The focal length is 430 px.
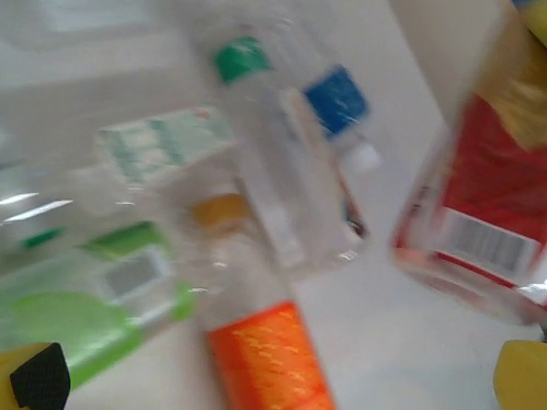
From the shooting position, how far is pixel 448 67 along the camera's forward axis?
0.668m

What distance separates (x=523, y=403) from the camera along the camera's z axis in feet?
0.276

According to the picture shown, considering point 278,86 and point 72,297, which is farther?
point 278,86

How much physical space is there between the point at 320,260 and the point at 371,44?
13.77 inches

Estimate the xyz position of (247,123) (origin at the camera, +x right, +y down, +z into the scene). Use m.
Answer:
(-0.018, -0.056, 0.295)

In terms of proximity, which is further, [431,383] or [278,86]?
[431,383]

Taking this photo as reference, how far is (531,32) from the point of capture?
184 mm

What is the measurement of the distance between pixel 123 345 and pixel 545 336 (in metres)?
0.661

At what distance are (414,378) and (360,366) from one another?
0.075 metres

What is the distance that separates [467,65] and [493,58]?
20.54 inches

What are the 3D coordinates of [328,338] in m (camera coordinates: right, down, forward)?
(0.042, 0.103, 0.334)

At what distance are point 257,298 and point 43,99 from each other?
0.558 ft

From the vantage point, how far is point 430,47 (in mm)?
679

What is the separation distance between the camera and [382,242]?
16.63 inches

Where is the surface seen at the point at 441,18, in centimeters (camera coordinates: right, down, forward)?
(25.8, -28.7, 65.7)

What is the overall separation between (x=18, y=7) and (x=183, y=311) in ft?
0.618

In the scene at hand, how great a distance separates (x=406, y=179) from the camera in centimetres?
49.5

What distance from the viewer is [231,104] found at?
1.009 feet

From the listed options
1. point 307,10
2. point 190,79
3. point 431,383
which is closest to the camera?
point 190,79

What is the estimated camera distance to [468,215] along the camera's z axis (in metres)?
0.170

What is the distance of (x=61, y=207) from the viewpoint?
0.645 feet

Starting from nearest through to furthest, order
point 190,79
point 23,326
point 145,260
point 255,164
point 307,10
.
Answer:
point 23,326, point 145,260, point 255,164, point 190,79, point 307,10

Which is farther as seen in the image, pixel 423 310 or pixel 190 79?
pixel 423 310
